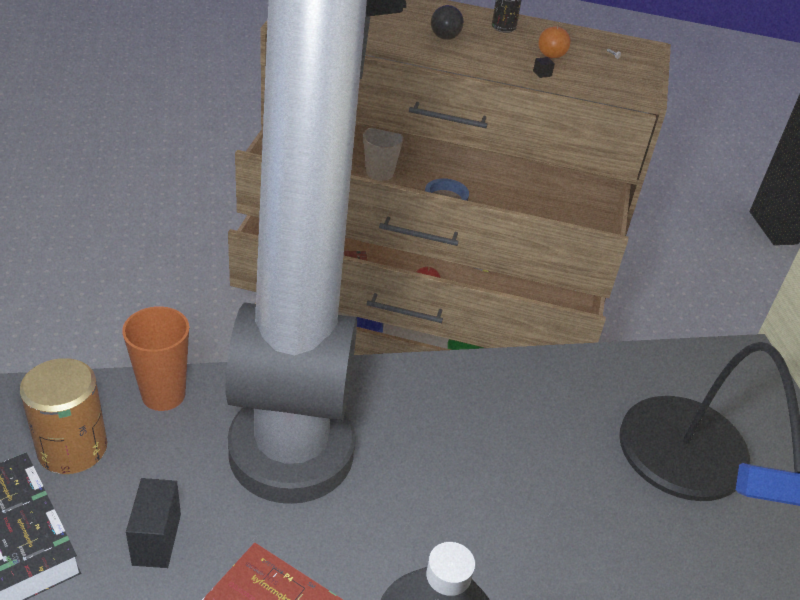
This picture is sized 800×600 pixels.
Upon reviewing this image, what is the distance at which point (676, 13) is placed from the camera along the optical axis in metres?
4.025

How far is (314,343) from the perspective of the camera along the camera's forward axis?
893 millimetres

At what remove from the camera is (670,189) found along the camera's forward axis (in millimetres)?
3036

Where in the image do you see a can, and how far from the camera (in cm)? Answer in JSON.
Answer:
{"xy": [64, 415], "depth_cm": 93.2}

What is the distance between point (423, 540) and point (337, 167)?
0.412 m

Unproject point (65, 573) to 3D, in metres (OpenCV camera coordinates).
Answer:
(-0.325, 0.265, 0.899)

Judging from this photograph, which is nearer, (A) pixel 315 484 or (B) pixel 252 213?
(A) pixel 315 484

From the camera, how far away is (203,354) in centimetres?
229.3

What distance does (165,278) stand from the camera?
248.7 cm

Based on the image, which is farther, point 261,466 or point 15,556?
point 261,466

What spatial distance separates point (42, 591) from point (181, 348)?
279mm

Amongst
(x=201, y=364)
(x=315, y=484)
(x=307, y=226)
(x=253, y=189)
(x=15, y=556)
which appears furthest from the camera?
(x=253, y=189)

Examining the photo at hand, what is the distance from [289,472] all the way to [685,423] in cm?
47.8

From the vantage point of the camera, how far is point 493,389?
114.8 cm

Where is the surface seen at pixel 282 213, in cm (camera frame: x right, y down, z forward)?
(-10.5, -7.7, 82.4)

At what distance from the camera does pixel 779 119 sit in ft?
11.339

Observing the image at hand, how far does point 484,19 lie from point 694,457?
3.937 feet

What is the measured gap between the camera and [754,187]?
309.2 centimetres
